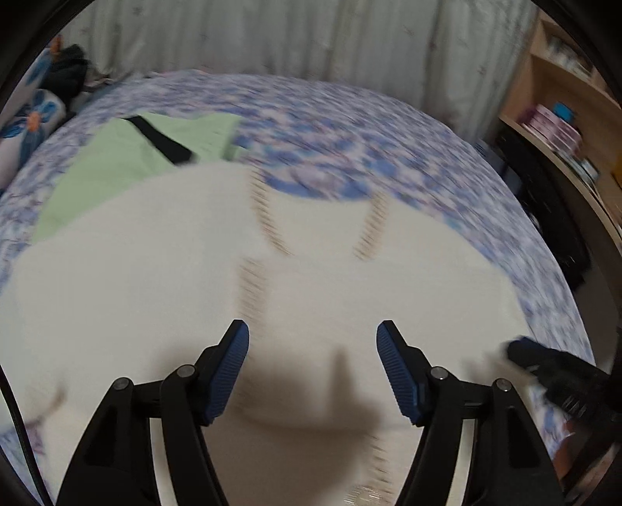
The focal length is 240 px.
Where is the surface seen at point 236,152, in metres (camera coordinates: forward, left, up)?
(0.292, 0.101, 0.152)

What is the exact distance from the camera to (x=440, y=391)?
0.060 meters

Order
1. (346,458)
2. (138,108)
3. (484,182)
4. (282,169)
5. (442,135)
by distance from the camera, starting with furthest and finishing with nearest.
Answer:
(442,135), (484,182), (138,108), (282,169), (346,458)

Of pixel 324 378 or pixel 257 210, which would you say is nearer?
pixel 324 378

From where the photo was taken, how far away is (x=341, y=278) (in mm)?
227

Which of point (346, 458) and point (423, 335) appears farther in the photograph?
point (423, 335)

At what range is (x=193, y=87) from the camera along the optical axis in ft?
1.747

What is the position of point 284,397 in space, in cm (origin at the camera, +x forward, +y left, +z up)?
(14.8, 1.7, -9.3)

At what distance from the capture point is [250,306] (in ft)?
0.602

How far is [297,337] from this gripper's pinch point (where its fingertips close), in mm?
54

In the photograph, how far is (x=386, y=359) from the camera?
3.73 inches

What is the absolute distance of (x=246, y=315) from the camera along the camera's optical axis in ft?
0.584

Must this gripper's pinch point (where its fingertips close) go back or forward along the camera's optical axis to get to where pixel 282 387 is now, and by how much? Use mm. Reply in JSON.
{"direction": "forward", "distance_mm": 21}

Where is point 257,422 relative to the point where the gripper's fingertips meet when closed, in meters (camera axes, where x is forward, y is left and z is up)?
(0.002, 0.035, -0.072)

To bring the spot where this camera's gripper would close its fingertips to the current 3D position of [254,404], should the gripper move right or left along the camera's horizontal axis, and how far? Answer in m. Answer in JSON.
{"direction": "left", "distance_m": 0.037}

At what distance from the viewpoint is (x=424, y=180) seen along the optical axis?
0.412m

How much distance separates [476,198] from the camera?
448 millimetres

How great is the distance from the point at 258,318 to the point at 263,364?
3.6 cm

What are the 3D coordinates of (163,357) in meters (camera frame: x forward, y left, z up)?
(0.138, 0.105, -0.067)

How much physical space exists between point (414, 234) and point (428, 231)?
0.028 m

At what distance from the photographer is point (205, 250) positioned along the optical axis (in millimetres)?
194

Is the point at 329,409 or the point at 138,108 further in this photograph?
the point at 138,108

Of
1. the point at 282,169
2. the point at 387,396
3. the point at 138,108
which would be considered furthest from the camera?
the point at 138,108

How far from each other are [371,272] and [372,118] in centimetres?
54.3

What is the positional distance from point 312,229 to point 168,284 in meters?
0.157

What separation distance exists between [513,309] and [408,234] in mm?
206

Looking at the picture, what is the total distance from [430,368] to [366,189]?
29.8 centimetres
